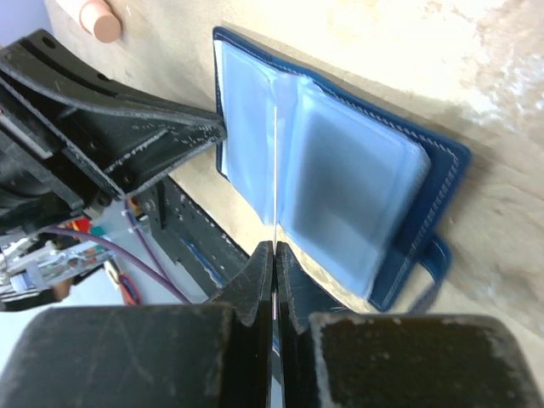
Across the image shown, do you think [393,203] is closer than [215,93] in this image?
Yes

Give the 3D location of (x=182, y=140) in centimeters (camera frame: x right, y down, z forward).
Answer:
(-6.2, -4.4, 21.6)

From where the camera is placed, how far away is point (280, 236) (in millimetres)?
227

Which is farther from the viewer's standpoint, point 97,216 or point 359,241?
point 97,216

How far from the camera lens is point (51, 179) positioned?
194 mm

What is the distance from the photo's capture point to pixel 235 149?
0.701ft

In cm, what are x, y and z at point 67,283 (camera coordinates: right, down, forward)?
(-101.7, 35.7, 159.3)

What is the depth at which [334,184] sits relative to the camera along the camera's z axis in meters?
0.159

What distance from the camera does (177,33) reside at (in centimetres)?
23.4

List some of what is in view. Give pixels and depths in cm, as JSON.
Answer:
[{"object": "navy cover", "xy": [438, 182], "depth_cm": 12.4}]

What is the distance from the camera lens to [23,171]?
0.200 m

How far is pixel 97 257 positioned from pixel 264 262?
2.290 ft

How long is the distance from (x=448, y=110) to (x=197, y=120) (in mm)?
144

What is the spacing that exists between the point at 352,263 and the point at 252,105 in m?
0.099

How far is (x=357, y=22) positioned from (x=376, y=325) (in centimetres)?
13.3

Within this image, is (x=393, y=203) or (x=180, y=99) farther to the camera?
(x=180, y=99)

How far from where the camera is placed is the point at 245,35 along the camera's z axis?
183 millimetres

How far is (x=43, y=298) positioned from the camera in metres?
1.553
